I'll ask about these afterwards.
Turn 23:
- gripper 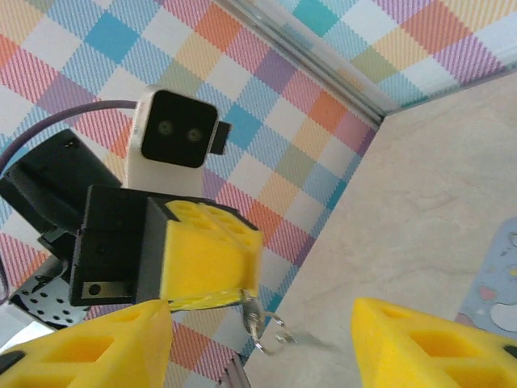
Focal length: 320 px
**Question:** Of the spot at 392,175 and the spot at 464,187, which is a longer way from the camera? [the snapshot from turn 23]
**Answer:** The spot at 392,175

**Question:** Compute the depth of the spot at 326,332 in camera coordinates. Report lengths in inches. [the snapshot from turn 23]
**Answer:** 21.4 in

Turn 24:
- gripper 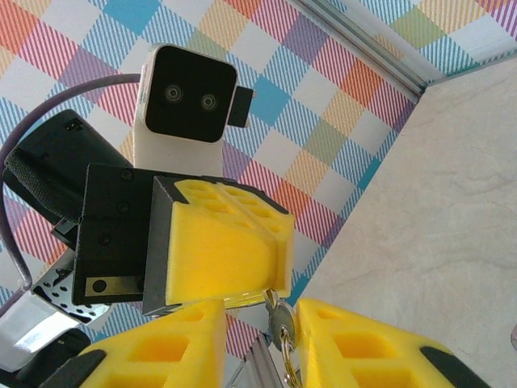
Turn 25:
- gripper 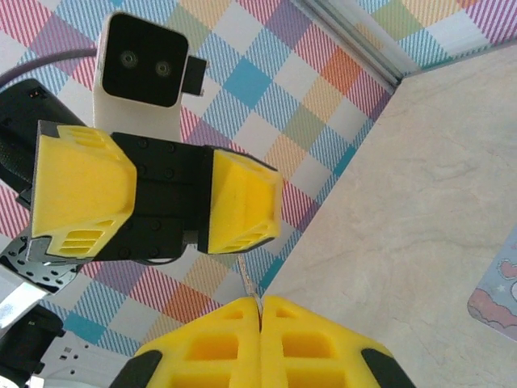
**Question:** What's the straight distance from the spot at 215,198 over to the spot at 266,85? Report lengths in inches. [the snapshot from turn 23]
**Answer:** 12.4 in

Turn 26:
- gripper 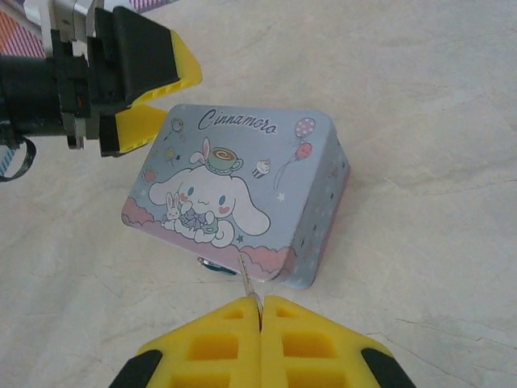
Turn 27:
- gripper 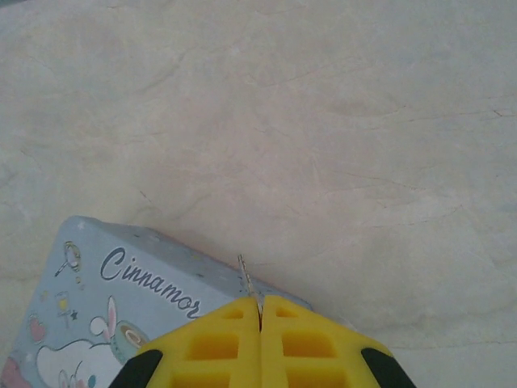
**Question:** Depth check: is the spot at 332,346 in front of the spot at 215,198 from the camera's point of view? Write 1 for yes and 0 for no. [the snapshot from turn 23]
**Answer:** 1

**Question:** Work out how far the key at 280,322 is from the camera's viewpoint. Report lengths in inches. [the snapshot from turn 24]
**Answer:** 3.7 in

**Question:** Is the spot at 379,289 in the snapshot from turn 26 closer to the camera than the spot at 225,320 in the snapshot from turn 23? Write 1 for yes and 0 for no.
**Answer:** 1

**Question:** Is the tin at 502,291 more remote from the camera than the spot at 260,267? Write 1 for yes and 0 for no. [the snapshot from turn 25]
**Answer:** 0

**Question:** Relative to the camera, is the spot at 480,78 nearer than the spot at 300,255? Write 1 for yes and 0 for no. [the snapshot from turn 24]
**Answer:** 1

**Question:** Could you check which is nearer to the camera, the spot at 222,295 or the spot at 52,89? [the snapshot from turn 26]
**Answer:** The spot at 52,89

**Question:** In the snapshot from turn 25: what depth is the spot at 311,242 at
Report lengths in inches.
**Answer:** 27.2 in

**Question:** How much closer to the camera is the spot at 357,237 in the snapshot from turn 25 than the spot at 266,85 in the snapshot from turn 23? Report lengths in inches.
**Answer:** 9.4 in

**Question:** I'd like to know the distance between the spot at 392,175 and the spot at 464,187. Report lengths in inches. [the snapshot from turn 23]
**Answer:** 7.1 in

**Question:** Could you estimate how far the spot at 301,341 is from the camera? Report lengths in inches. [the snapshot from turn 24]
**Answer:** 3.3 in

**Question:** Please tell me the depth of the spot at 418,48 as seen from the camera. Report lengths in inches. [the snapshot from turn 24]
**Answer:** 27.2 in

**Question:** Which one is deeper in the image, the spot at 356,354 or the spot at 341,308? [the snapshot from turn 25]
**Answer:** The spot at 341,308

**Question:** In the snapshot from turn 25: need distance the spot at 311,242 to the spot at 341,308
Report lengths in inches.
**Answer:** 8.0 in

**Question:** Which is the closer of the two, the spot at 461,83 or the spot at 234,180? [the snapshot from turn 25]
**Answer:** The spot at 234,180

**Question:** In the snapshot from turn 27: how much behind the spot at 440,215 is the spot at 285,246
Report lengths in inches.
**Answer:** 1.3 in

